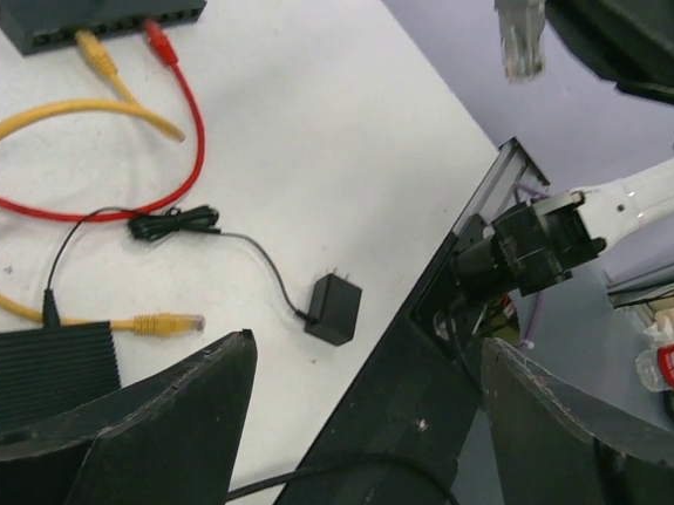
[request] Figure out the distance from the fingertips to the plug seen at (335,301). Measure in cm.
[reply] 26.5
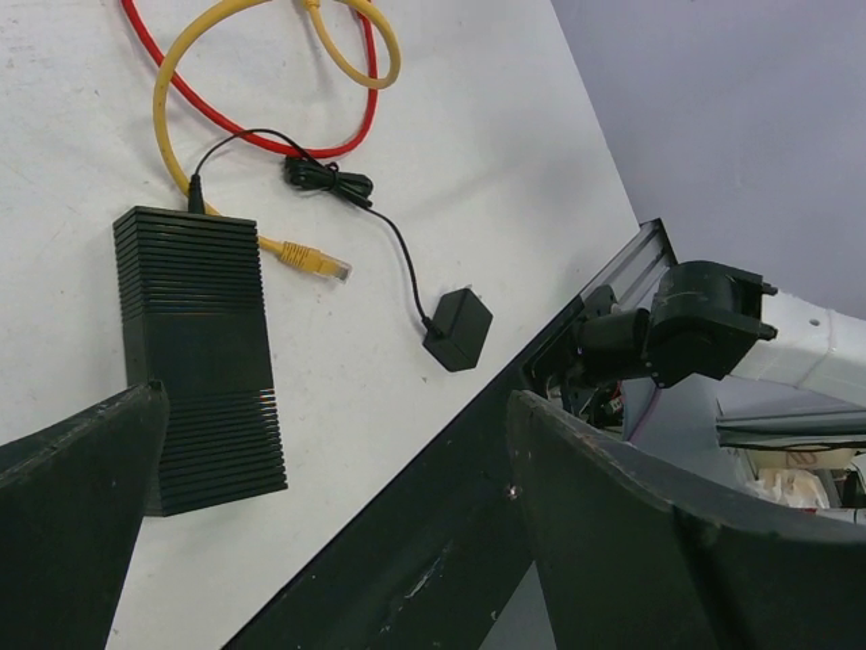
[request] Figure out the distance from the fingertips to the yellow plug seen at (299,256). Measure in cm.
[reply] 20.4
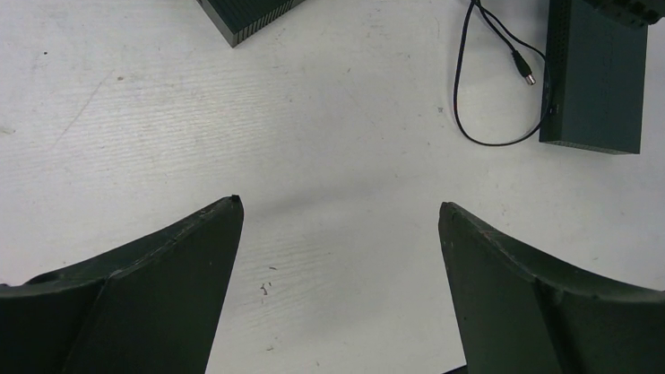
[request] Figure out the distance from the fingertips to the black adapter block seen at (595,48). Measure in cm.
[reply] 32.8
